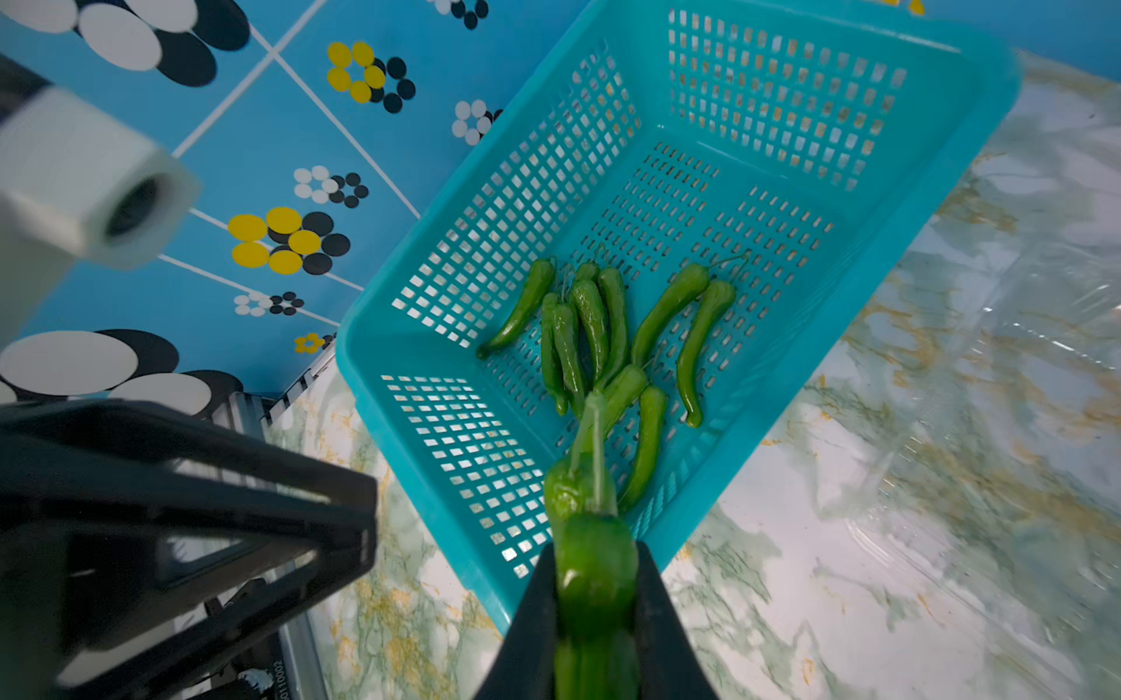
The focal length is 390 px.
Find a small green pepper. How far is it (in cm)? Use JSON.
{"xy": [718, 297], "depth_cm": 29.5}
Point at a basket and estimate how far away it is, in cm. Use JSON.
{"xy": [706, 132], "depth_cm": 35.1}
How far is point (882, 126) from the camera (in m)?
0.244
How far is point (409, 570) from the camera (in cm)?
33.0
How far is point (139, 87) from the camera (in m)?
0.281
